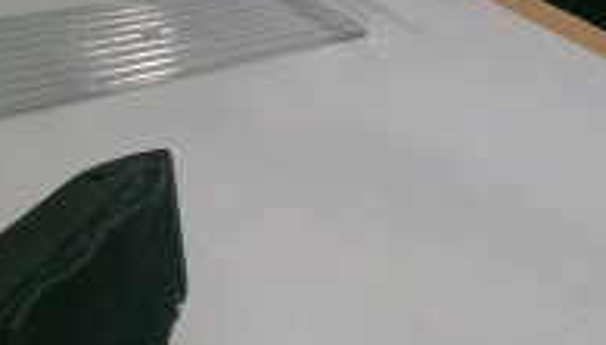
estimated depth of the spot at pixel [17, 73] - 34 cm
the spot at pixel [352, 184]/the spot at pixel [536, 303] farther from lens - The spot at pixel [352, 184]
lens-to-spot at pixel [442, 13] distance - 47 cm
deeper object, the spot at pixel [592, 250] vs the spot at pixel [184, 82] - The spot at pixel [184, 82]
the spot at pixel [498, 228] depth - 29 cm
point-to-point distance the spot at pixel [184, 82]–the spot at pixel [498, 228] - 18 cm
